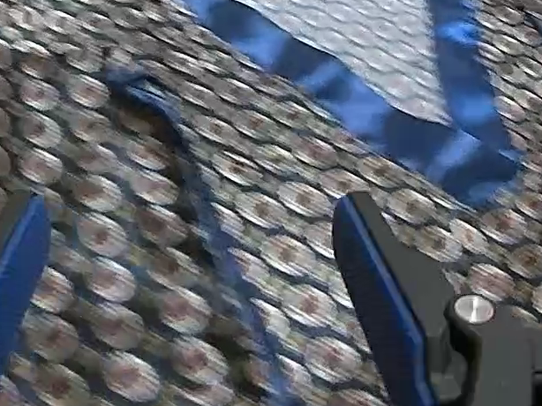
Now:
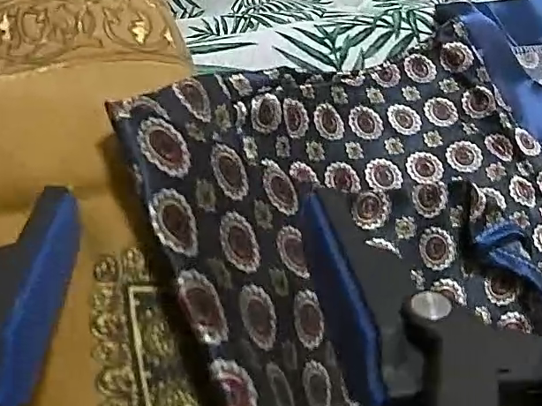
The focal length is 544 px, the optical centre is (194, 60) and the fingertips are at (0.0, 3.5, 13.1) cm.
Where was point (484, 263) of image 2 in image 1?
[118, 96]
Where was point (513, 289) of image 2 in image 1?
[148, 120]
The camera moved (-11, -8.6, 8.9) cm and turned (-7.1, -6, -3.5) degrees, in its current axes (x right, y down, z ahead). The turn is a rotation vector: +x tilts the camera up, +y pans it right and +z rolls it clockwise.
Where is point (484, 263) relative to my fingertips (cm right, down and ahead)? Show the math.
Same point in image 1: (118, 96)
Lens distortion: too large to triangulate
Depth by eye ≈ 16.5 cm
Right of the camera ≈ 10.4 cm
Down from the camera ≈ 7.3 cm
From the fingertips = (right, down, depth) - fingertips = (10.4, 7.3, 16.5) - (0.0, 3.5, 13.1) = (10.4, 3.8, 3.4) cm
Between the fingers? no
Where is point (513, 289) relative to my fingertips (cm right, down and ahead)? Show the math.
Same point in image 1: (148, 120)
Lens distortion: too large to triangulate
Depth by eye ≈ 15.8 cm
Right of the camera ≈ 11.5 cm
Down from the camera ≈ 8.3 cm
From the fingertips = (right, down, depth) - fingertips = (11.5, 8.3, 15.8) - (0.0, 3.5, 13.1) = (11.5, 4.8, 2.7) cm
Between the fingers? no
